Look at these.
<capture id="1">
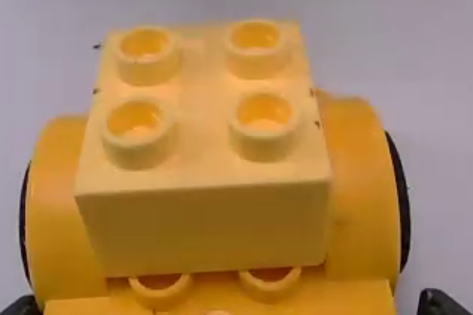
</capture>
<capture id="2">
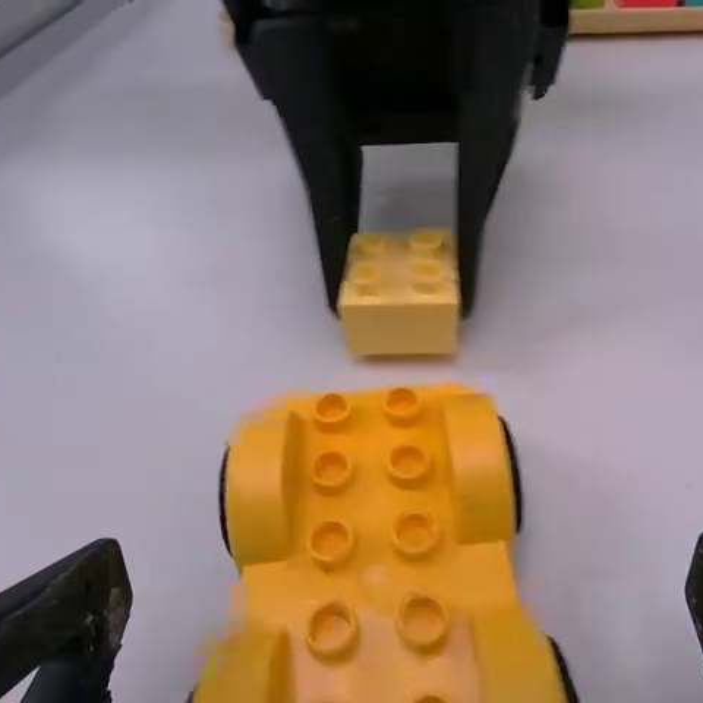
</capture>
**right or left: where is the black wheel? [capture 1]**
right

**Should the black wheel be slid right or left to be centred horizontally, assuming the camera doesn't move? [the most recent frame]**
left

